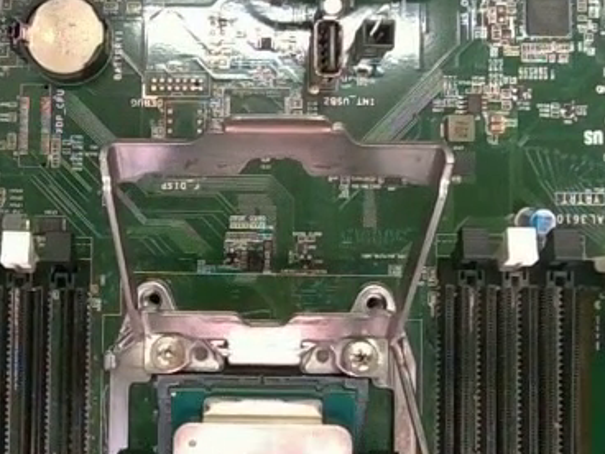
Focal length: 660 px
### Using depth, how far is the green motherboard at (239, 17) from the spot at pixel (119, 357)? Answer in metres. Just the number.
0.091

### What's the camera's distance to the green motherboard at (239, 17)? Answer in metres. Just the number.
0.166

### Measure the straight-line distance from the spot at pixel (165, 69) to the spot at pixel (64, 283). Answer in metres. Just the number.
0.060

### Find the distance between the spot at pixel (344, 346) and the spot at pixel (505, 155). Answer in metres. Just the number.
0.063

